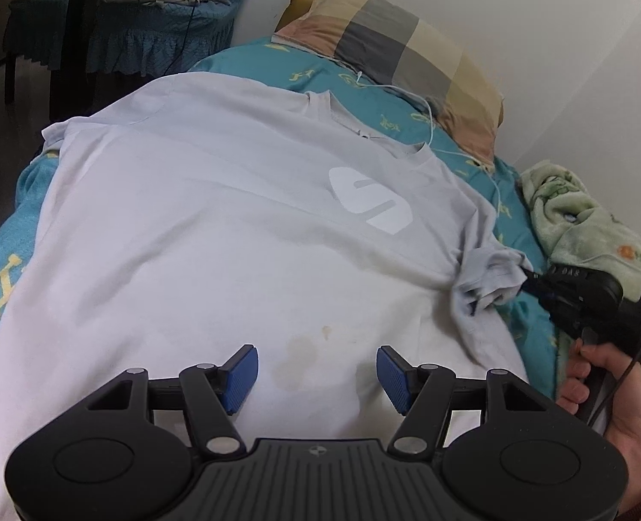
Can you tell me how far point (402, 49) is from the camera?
28.61 inches

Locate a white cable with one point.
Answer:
(431, 124)

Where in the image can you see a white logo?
(370, 200)

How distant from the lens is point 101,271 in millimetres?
140

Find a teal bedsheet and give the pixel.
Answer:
(6, 251)

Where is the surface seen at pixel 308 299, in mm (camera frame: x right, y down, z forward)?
(-7, 24, 196)

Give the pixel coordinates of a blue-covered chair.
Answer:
(118,32)

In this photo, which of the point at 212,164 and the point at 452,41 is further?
the point at 452,41

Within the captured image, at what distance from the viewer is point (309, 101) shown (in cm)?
38.4

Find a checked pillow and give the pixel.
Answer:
(404, 49)

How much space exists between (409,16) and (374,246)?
909mm

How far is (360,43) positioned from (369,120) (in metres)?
0.388

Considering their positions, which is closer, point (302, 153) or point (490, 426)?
point (490, 426)

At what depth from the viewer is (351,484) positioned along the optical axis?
0.154 ft

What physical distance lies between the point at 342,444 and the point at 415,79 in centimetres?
90.3

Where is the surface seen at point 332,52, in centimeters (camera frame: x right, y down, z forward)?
(3.2, -52.6, 68.7)

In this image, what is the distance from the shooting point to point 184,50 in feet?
2.133

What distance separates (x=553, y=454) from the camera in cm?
4.5

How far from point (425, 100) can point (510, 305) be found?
2.029 ft

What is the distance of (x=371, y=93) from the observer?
24.63 inches

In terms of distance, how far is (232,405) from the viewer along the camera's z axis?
0.331ft

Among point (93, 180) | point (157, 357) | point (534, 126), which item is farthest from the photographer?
point (534, 126)

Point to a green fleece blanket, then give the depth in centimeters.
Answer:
[572,209], 59.8 centimeters
